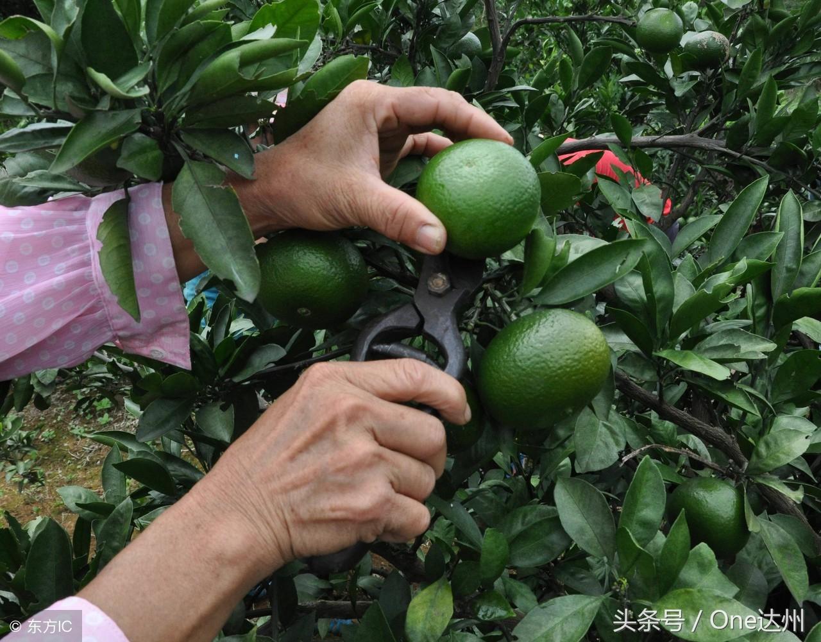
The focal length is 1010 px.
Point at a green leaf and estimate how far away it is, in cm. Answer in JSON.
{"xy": [217, 226], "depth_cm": 51.9}
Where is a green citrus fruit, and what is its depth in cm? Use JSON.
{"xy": [542, 368], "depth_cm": 51.9}
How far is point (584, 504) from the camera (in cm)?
57.5
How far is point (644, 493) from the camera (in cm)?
55.2
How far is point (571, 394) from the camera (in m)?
0.524
